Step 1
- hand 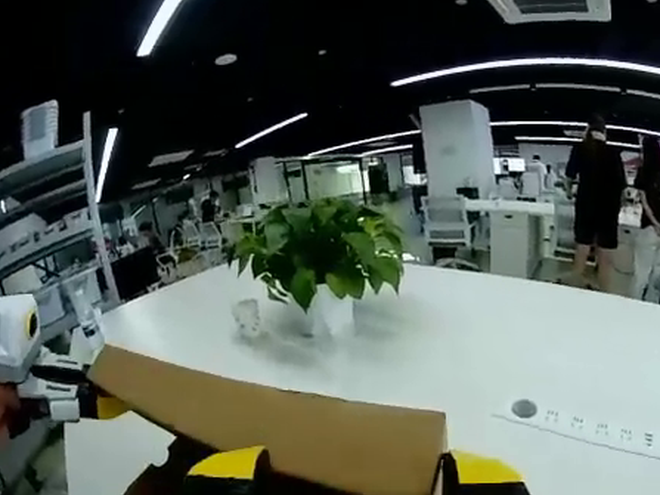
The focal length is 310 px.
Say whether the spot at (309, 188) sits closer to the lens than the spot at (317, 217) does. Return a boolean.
false
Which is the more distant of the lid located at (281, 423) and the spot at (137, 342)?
spot at (137, 342)
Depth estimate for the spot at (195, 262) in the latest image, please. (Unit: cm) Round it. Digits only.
486
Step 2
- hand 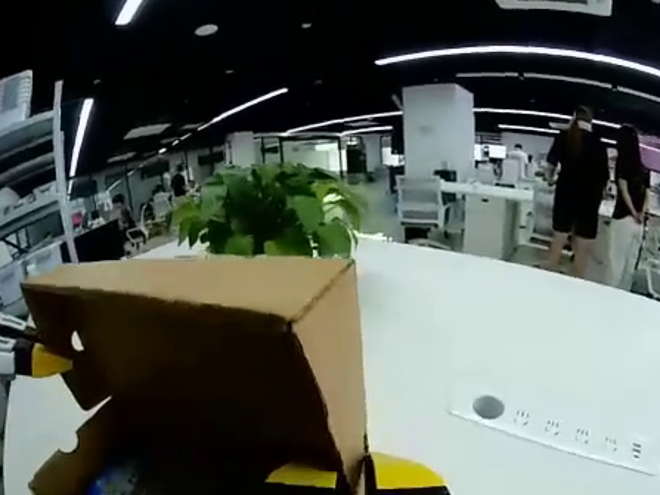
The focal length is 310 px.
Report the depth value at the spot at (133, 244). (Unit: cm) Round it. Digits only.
440
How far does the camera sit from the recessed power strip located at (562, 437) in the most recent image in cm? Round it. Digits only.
23
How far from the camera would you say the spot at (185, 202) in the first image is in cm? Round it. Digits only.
581
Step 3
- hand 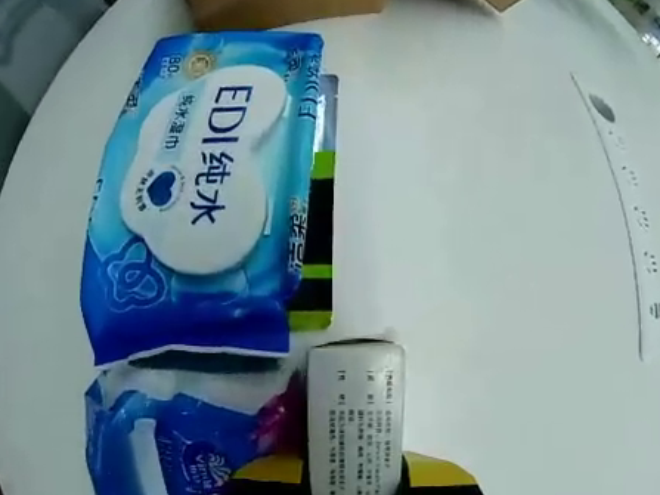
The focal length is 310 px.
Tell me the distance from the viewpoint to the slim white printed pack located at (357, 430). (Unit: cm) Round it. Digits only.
8
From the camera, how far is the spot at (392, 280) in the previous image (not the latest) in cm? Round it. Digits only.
73
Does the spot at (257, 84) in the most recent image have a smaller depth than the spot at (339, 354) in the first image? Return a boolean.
true
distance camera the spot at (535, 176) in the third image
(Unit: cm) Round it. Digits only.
17
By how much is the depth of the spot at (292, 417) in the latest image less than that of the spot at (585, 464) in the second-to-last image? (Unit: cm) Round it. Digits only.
9
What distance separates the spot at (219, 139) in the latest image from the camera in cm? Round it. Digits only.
13
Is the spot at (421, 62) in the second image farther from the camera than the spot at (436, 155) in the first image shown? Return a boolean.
false
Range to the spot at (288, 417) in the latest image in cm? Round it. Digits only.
9
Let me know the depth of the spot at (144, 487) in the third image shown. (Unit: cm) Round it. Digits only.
7
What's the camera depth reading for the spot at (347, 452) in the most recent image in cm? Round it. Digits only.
7
